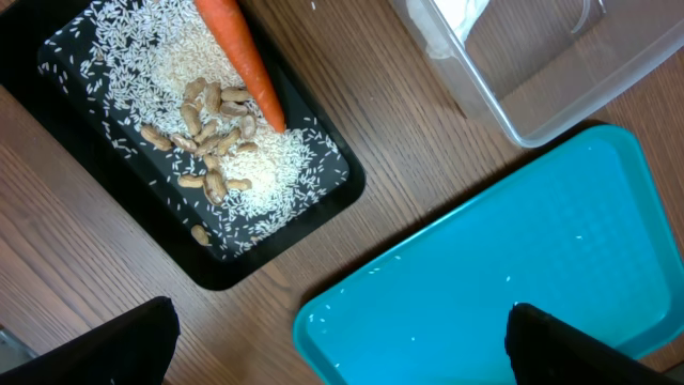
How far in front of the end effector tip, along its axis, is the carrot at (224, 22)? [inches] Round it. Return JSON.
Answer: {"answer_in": 9}
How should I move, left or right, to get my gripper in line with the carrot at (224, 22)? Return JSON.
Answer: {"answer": "left"}
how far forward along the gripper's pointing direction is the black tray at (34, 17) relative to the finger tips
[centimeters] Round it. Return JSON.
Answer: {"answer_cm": 24}
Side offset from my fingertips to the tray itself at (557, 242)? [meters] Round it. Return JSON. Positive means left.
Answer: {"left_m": -0.24}
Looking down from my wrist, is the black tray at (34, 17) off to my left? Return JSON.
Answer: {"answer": true}
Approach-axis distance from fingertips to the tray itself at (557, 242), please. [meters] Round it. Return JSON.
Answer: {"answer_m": 0.25}
